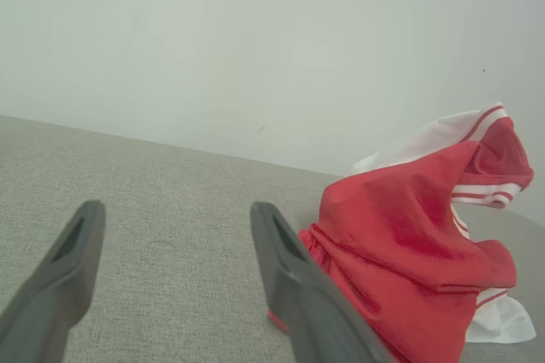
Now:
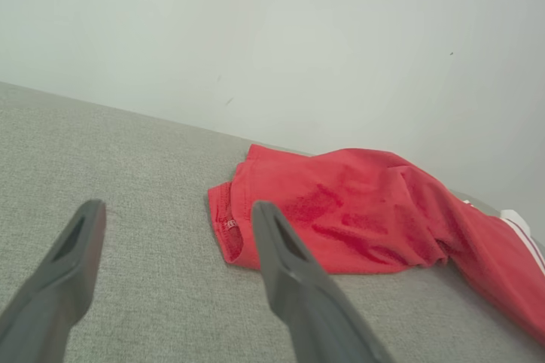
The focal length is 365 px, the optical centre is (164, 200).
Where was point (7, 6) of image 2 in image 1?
[54, 53]
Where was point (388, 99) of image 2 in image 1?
[421, 118]
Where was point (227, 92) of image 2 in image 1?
[259, 120]
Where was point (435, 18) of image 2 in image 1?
[464, 37]
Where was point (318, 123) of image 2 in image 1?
[351, 145]
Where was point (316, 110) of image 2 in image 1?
[348, 132]
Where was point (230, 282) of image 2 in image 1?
hidden
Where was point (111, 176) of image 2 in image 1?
[161, 209]
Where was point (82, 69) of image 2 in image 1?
[122, 106]
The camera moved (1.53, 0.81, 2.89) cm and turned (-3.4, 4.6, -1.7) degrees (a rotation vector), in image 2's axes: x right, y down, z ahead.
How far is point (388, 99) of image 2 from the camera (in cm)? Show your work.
Same point in image 1: (421, 118)
Lens distortion: small
With the camera's turn undone = (421, 118) rotated by (3.4, -4.6, 1.7) degrees = (385, 107)
Shift in y = 107 − 99 = 8 px, too small to triangulate
Estimated depth ≈ 70.5 cm
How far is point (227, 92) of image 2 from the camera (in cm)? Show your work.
Same point in image 1: (259, 120)
Lens distortion: small
With the camera's turn undone = (259, 120) rotated by (3.4, -4.6, 1.7) degrees = (232, 101)
Shift in y = 101 − 92 = 9 px, too small to triangulate
Estimated depth ≈ 66.6 cm
